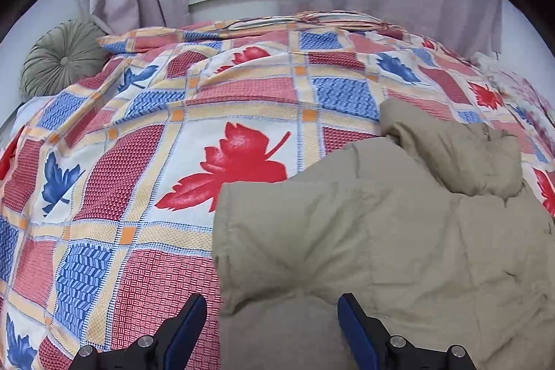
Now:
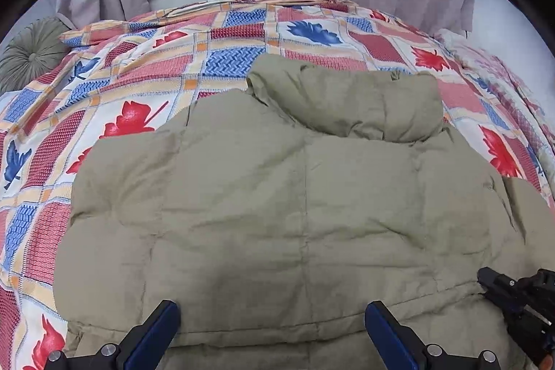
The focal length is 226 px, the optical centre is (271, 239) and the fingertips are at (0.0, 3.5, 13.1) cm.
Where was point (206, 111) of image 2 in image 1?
[373, 163]
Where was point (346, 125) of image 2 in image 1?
[478, 190]
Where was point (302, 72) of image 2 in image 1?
[448, 136]
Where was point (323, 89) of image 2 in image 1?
[465, 157]
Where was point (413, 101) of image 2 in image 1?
[511, 165]
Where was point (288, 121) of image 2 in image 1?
[440, 184]
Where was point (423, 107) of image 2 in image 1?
[515, 170]
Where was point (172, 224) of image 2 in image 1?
[389, 299]
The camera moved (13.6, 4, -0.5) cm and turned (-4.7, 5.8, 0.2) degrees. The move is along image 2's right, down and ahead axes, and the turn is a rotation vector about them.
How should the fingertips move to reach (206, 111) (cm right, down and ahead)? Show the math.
In image 1: (373, 163)
Lens distortion: too large to triangulate
Estimated depth ~ 18.7 cm
Right of the camera ~ -6.3 cm
Down from the camera ~ -12.4 cm
From the fingertips = (right, down, depth) - fingertips = (-6.3, -12.4, 18.7) - (0.0, 3.5, 13.1) = (-6.3, -15.9, 5.6) cm
Between the fingers? no
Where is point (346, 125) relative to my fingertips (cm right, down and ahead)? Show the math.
In image 1: (478, 190)
Lens distortion: too large to triangulate
Estimated depth ~ 18.4 cm
Right of the camera ~ 7.1 cm
Down from the camera ~ -10.7 cm
From the fingertips = (right, down, depth) - fingertips = (7.1, -10.7, 18.4) - (0.0, 3.5, 13.1) = (7.1, -14.2, 5.3) cm
Between the fingers? no
